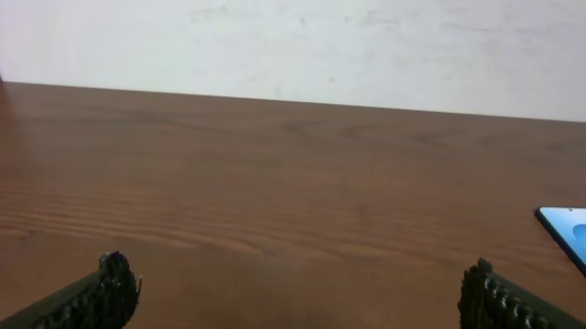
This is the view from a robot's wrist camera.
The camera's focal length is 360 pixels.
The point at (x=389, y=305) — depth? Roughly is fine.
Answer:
0.28m
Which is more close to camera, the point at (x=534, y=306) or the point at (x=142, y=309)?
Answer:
The point at (x=534, y=306)
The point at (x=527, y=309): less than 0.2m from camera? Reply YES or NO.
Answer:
YES
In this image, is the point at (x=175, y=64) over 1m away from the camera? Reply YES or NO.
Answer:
NO
